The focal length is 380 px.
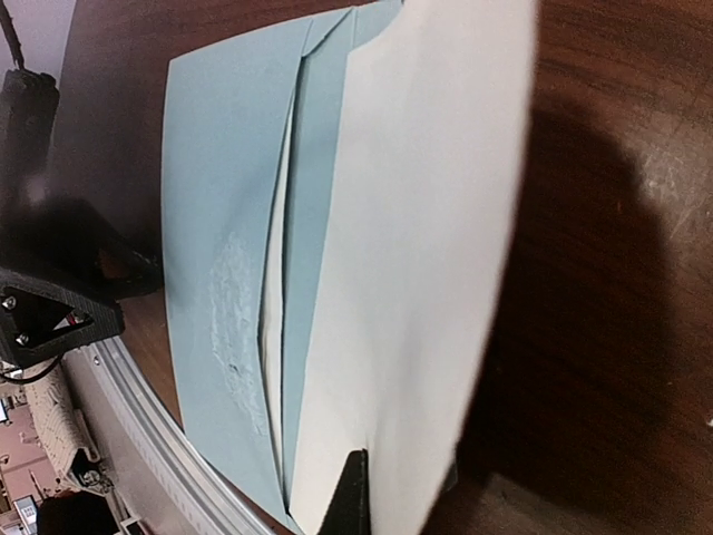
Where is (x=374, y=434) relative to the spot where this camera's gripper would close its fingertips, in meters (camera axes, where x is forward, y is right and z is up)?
(0.015, 0.002, 0.003)

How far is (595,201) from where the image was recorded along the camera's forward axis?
6.7 cm

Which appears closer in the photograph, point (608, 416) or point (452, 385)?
point (608, 416)

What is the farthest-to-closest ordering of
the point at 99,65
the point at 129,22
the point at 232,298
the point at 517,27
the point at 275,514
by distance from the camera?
the point at 99,65, the point at 129,22, the point at 275,514, the point at 232,298, the point at 517,27

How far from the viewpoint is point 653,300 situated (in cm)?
6.3

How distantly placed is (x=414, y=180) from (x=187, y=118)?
0.375 feet

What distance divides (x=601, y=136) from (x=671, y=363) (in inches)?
2.02

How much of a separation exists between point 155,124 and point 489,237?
176 millimetres

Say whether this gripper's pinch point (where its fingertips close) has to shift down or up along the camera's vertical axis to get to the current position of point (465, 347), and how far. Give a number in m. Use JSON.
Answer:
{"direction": "up", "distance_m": 0.034}

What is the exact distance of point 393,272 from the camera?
3.84 inches

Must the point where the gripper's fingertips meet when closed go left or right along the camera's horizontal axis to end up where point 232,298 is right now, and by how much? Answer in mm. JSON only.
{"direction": "left", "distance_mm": 52}

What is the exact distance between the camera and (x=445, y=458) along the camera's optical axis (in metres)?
0.098

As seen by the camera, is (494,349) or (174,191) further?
(174,191)

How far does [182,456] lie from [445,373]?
226 millimetres

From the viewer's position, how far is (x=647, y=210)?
61mm

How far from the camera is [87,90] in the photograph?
25.4cm

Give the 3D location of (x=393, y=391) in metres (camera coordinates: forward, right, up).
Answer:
(0.102, 0.009, -0.035)

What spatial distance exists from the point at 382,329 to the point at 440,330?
1.7cm

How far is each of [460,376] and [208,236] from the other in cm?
11.0

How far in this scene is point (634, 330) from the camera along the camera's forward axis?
0.215 feet

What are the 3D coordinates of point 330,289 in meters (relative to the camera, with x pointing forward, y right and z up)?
(0.111, -0.009, -0.007)

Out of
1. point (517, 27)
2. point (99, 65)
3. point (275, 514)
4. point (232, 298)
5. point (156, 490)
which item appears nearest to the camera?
point (517, 27)

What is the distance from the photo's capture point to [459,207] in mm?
85

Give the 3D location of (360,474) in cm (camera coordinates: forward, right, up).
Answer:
(7.7, 0.0, -4.7)

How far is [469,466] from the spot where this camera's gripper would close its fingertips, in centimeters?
2.9

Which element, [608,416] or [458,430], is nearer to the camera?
[608,416]

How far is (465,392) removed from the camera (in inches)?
3.61
